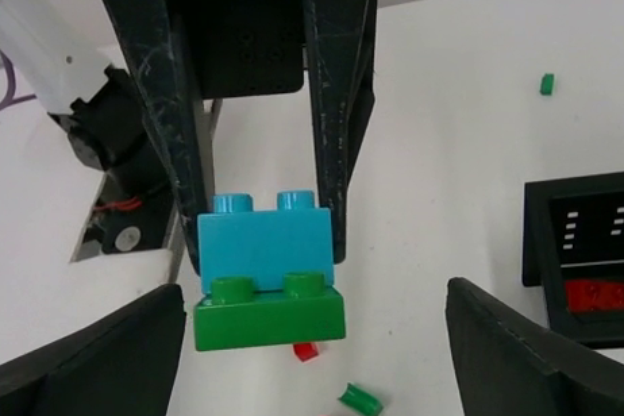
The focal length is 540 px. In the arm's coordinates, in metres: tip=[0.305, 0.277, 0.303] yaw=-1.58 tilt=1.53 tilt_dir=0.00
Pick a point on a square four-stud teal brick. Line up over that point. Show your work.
Square four-stud teal brick: at (264, 246)
Going straight down, the gripper lands at: (314, 292)
Gap right in the picture ≈ -0.005 m
Gap up in the picture ≈ -0.001 m
Picture right, in the arm's axes = (cos(yaw), sin(yaw)) = (cos(-1.58), sin(-1.58)) = (-0.009, -1.000)
Picture up, in the arm's axes = (-sin(yaw), cos(yaw)) = (1.000, -0.009)
Move = gap right × picture right + gap up × picture up = -0.005 × (-0.009, -1.000) + (-0.001) × (1.000, -0.009) = (-0.001, 0.005) m
Goal = tip + move = (0.305, 0.277) + (-0.001, 0.005) = (0.304, 0.282) m
Length of the move = √((-0.001)² + 0.005²) = 0.005 m
Lined up before the move (within 0.02 m)? 0.005 < 0.02, so yes
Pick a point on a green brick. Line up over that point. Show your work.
Green brick: at (237, 318)
Going straight down, the gripper lands at: (314, 292)
Gap right in the picture ≈ -0.009 m
Gap up in the picture ≈ -0.022 m
Picture right, in the arm's axes = (cos(yaw), sin(yaw)) = (cos(-1.58), sin(-1.58)) = (-0.009, -1.000)
Picture up, in the arm's axes = (-sin(yaw), cos(yaw)) = (1.000, -0.009)
Move = gap right × picture right + gap up × picture up = -0.009 × (-0.009, -1.000) + (-0.022) × (1.000, -0.009) = (-0.022, 0.009) m
Goal = tip + move = (0.305, 0.277) + (-0.022, 0.009) = (0.283, 0.286) m
Length of the move = √((-0.022)² + 0.009²) = 0.024 m
Lined up before the move (within 0.02 m)? 0.024 ≥ 0.02, so no
